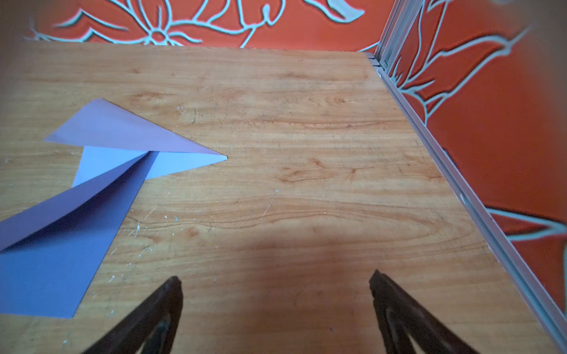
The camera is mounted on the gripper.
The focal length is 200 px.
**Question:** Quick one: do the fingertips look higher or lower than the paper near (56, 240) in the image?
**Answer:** Lower

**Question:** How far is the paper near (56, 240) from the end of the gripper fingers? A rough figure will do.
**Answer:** Around 189 millimeters

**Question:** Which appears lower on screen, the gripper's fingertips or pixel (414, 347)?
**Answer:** Pixel (414, 347)

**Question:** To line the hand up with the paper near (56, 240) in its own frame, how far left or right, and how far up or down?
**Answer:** Left by 178 millimeters / down by 28 millimeters

